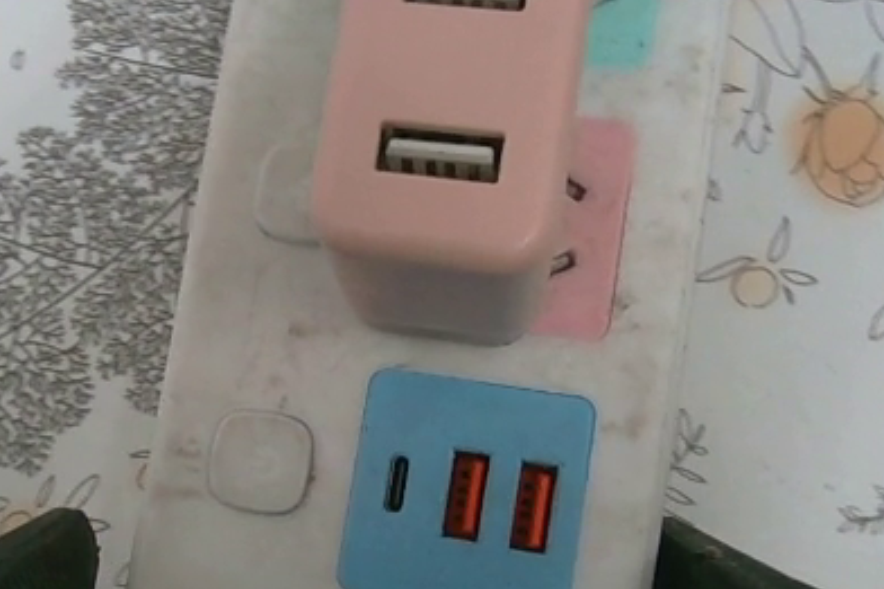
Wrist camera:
Q: On the horizontal interval spanning the centers of the white power strip and the blue usb block @ column 470, row 472, which end, right or left, is the white power strip at?
A: left
Q: To tow the white power strip farther from the blue usb block @ column 470, row 472, which way should the robot drag it, right or left?
A: left
